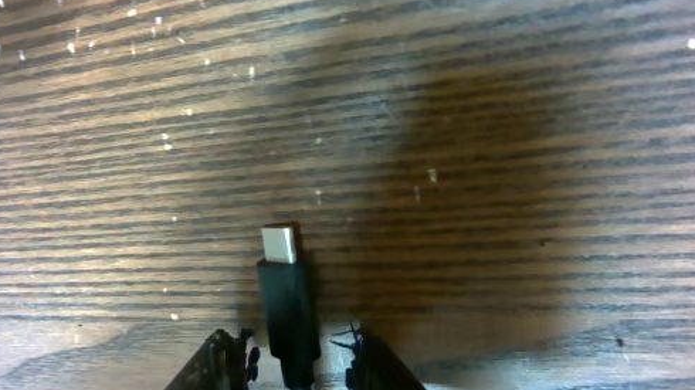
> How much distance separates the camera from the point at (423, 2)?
Depth: 7.7 centimetres.
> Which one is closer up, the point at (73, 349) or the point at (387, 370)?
the point at (387, 370)
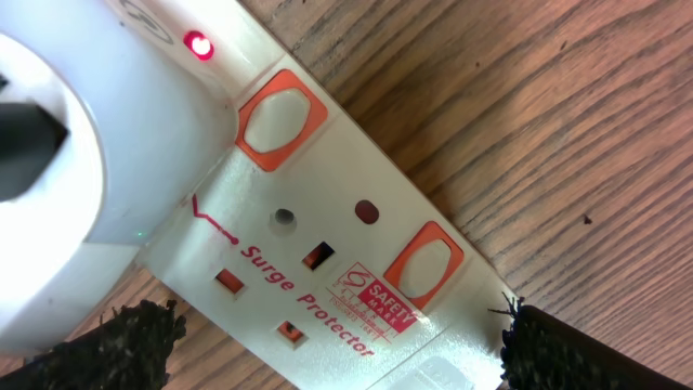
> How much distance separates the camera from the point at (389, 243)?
Depth: 9.1 centimetres.
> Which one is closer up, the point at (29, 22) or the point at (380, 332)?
the point at (29, 22)
